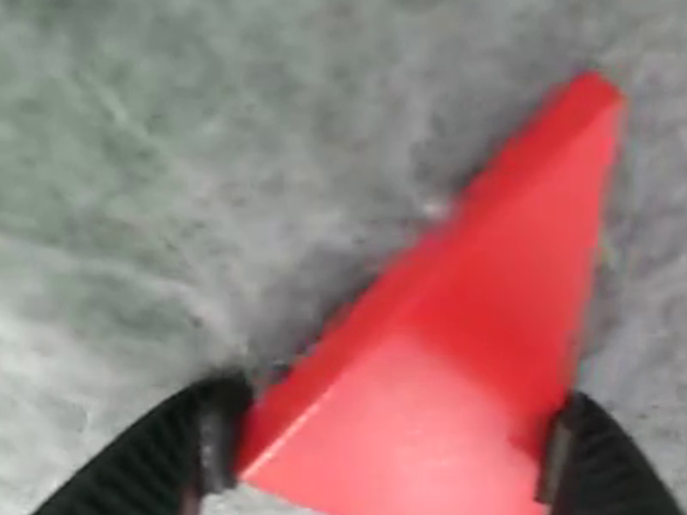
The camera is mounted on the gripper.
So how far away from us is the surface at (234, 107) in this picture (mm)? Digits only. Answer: 86
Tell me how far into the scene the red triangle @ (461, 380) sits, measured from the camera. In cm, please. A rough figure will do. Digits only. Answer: 10
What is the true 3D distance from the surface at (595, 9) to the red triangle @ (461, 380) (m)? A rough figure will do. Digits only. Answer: 0.05
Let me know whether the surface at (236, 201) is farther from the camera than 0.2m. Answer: Nope.
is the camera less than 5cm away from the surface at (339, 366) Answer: Nope.
